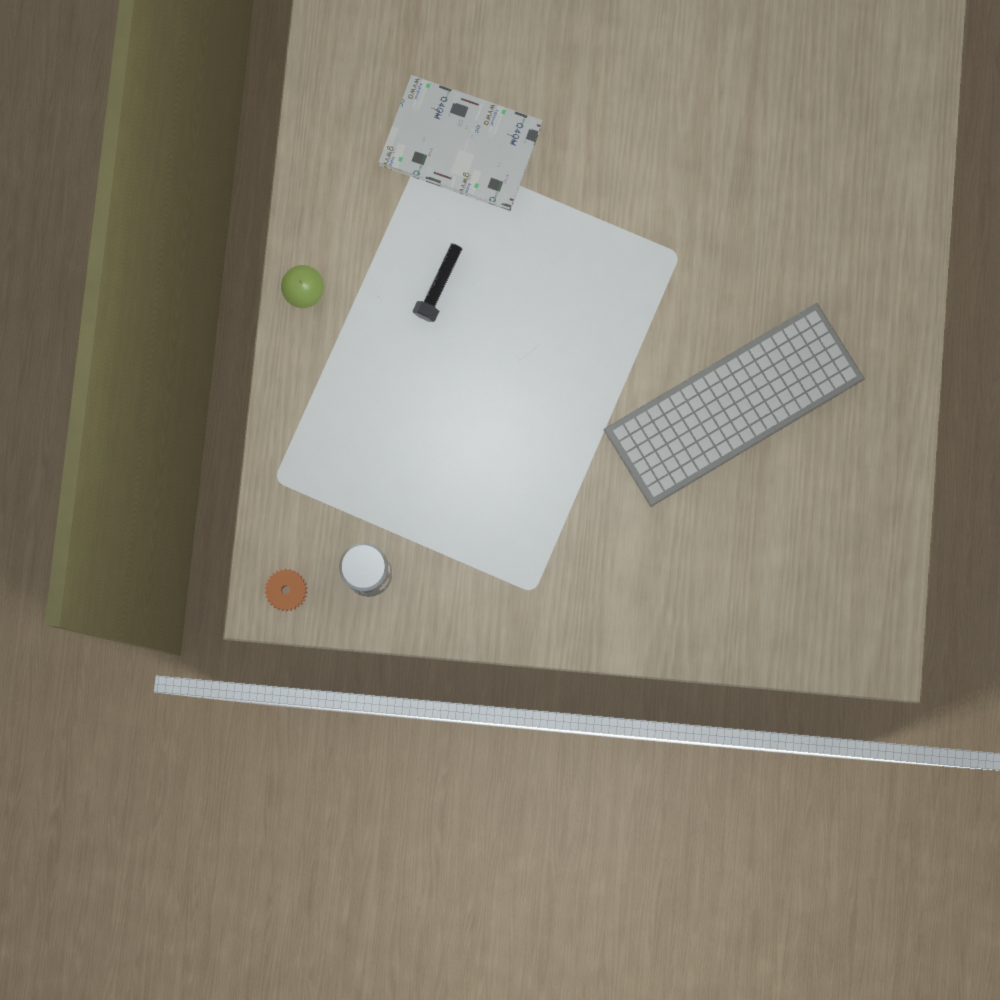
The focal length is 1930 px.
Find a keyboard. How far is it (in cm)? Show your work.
Position in the image: (733, 404)
Edges: (627, 468), (840, 340)
Span in the image = √((840 - 627)² + (468 - 340)²) = 249 px
Physical span ≈ 35.7 cm
Depth = focal length · physical span / span in the image = 1930 · 35.7 / 249 = 276.7 cm
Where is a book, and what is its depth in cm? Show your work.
Position in the image: (460, 142)
Edges: (395, 120), (526, 165)
Span in the image = √((526 - 395)² + (165 - 120)²) = 139 px
Physical span ≈ 20.2 cm
Depth = focal length · physical span / span in the image = 1930 · 20.2 / 139 = 280.5 cm
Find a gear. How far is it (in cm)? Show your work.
Position in the image: (279, 584)
Edges: (271, 604), (300, 575)
Span in the image = √((300 - 271)² + (604 - 575)²) = 41 px
Physical span ≈ 5.8 cm
Depth = focal length · physical span / span in the image = 1930 · 5.8 / 41 = 273.0 cm
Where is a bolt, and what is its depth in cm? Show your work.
Position in the image: (437, 286)
Edges: (422, 318), (458, 245)
Span in the image = √((458 - 422)² + (318 - 245)²) = 81 px
Physical span ≈ 12.0 cm
Depth = focal length · physical span / span in the image = 1930 · 12.0 / 81 = 285.9 cm
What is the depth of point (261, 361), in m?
2.773
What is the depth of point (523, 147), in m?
2.790
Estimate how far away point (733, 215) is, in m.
2.797
